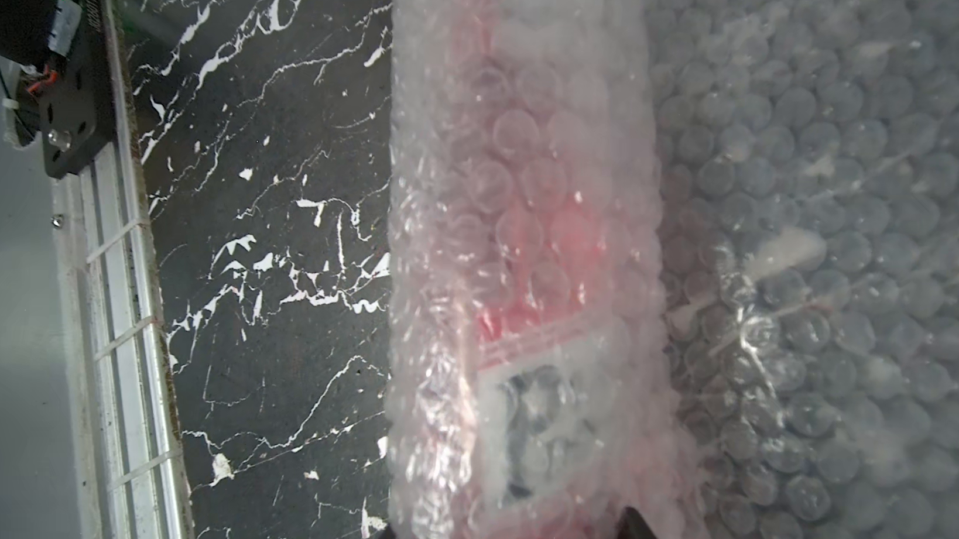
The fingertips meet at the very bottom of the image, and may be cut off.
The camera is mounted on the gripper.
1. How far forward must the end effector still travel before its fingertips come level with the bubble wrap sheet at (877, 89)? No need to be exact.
2 in
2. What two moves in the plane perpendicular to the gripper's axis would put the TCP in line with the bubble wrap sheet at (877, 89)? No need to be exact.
right 4 in; up 4 in
